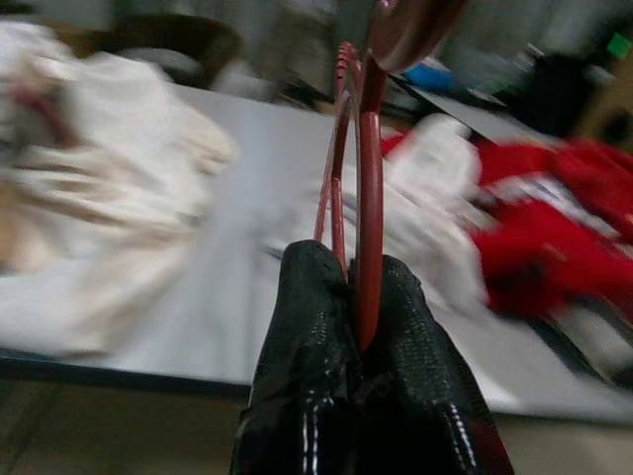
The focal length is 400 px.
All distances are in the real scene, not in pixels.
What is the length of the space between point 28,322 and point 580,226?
41.5 centimetres

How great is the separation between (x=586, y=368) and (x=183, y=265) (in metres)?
0.32

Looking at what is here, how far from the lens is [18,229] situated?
0.28 meters

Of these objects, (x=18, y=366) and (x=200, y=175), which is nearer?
(x=18, y=366)

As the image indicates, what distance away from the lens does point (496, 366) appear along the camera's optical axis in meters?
0.29

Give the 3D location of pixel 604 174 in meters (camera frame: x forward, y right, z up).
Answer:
(0.415, 0.302, 0.063)

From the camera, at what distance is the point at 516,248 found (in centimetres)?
32.8

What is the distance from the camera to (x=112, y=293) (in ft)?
0.79

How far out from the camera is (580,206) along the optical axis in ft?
1.32

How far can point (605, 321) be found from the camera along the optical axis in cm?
29.6

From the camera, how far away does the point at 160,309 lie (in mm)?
270

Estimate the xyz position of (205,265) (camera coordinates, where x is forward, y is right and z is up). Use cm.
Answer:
(31.9, -8.5, -2.4)

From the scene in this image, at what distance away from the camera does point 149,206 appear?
33.0cm

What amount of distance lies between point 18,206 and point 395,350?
328 millimetres

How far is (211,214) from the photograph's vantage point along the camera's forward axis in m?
0.39

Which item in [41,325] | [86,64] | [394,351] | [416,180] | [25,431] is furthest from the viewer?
[25,431]

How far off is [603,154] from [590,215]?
0.16m

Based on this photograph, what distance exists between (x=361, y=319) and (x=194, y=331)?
21.7 centimetres

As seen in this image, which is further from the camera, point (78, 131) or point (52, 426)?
point (52, 426)

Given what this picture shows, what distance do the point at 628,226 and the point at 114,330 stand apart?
40.8cm

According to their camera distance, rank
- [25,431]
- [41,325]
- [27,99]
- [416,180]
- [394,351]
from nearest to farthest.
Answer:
[394,351], [41,325], [27,99], [416,180], [25,431]

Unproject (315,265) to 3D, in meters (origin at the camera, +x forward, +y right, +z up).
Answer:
(0.077, 0.000, -0.006)
